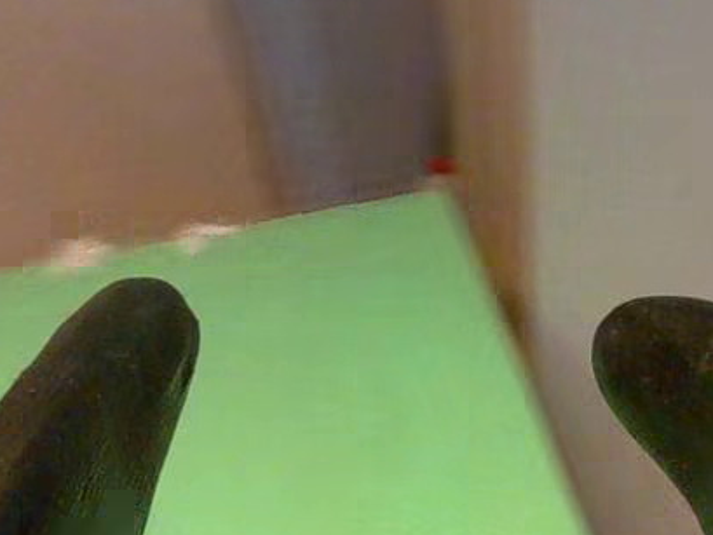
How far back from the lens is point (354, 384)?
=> 39.1 cm
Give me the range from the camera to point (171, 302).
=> 9.5 cm
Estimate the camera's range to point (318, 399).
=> 38.6 cm
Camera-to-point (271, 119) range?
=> 92.3 cm
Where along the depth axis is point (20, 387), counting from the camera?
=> 7.0 cm
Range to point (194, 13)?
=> 86.1 cm
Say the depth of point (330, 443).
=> 35.8 cm
